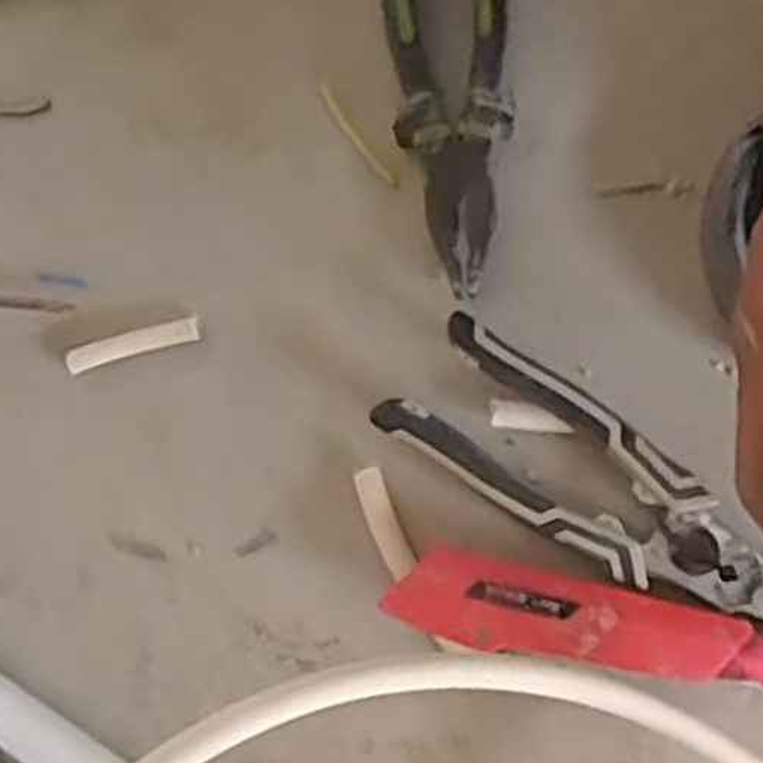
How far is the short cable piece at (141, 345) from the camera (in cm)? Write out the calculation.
Edge pixels: (65, 364), (200, 325)
Real size ≈ 5.8 cm
Size in the image = √((200 − 65)² + (364 − 325)²) = 141 px
Focal length ≈ 1110 px
Depth = focal length × real size ÷ size in the image = 1110 × 5.8 ÷ 141 = 45.7 cm
